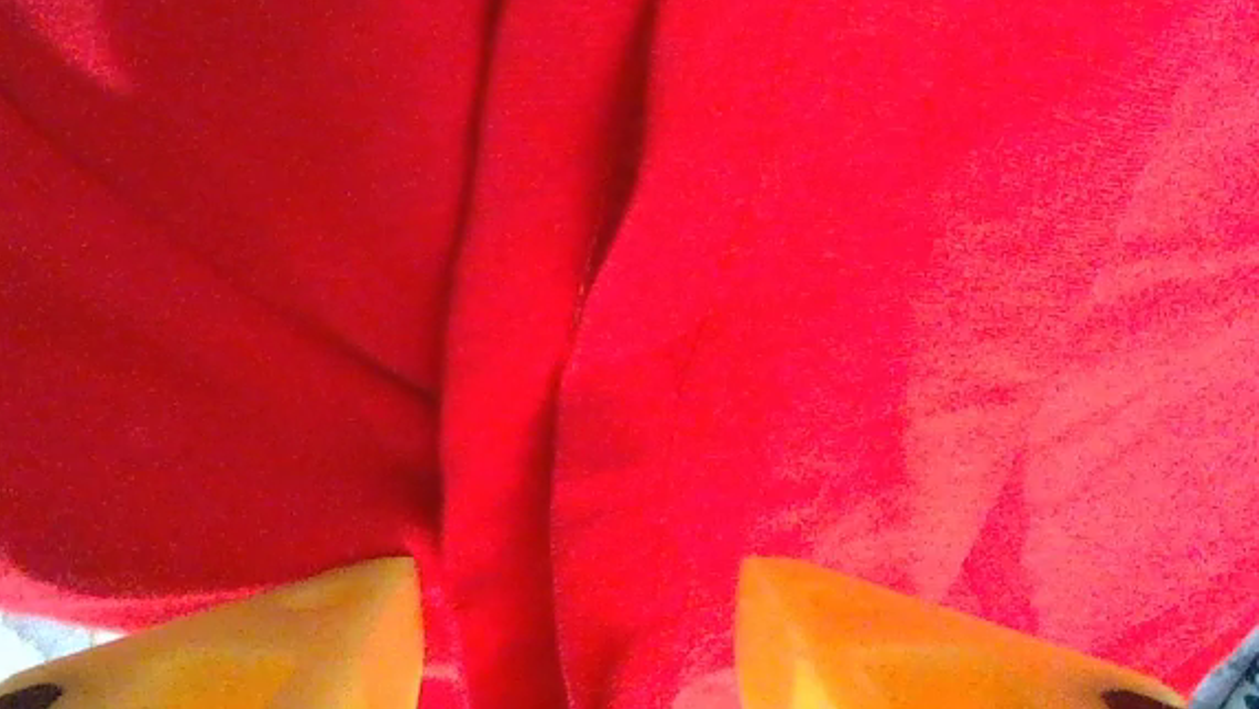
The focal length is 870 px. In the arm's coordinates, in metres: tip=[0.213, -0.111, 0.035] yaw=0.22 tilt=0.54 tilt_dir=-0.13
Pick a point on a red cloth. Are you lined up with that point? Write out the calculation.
Red cloth: pixel (509, 300)
Spot straight below the gripper: (515, 506)
Offset right in the picture: about 0.002 m
Offset up in the picture: about 0.028 m
Picture right, in the arm's axes = (cos(yaw), sin(yaw)) = (cos(0.22), sin(0.22)) = (0.976, 0.218)
Picture up, in the arm's axes = (-sin(yaw), cos(yaw)) = (-0.218, 0.976)
Move = offset right * picture right + offset up * picture up = 0.002 * (0.976, 0.218) + 0.028 * (-0.218, 0.976) = (-0.004, 0.028) m
Goal = tip + move = (0.213, -0.111) + (-0.004, 0.028) = (0.209, -0.083) m
Distance to move = sqrt((-0.004)^2 + 0.028^2) = 0.028 m
Lined up (within 0.02 m)? 0.028 >= 0.02, so no
